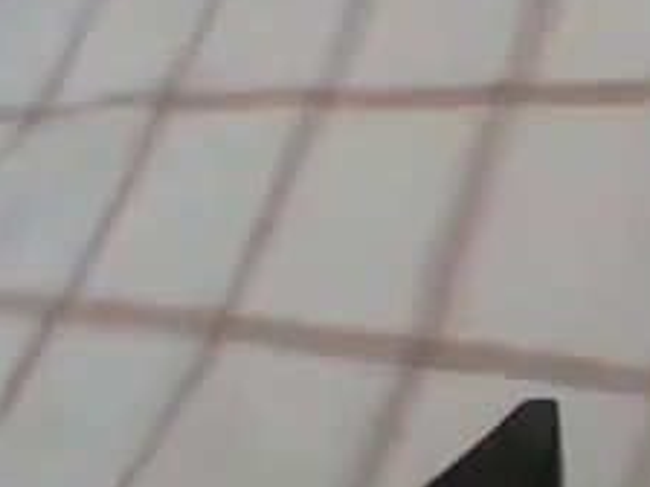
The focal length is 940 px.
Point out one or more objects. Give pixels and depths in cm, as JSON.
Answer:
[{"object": "towel", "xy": [320, 189], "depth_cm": 22.4}]

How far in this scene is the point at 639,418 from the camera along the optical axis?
154 mm

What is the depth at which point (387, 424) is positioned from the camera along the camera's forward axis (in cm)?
18.5

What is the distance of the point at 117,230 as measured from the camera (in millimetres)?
263

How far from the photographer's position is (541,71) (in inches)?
7.90

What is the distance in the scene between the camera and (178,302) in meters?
0.237

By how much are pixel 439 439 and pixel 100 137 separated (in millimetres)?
151

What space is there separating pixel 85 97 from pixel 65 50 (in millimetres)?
27

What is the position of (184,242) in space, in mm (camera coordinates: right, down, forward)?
(-32, 0, 245)

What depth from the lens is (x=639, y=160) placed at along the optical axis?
176mm

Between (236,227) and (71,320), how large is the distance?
0.176 ft

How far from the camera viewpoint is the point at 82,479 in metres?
0.233

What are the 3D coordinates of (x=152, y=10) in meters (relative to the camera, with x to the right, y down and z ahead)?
(-0.048, -0.068, 0.299)

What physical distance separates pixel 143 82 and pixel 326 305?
10.8 cm

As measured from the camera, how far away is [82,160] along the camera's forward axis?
28.6cm

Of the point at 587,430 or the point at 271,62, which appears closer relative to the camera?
the point at 587,430

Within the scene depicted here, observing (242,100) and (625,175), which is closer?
(625,175)
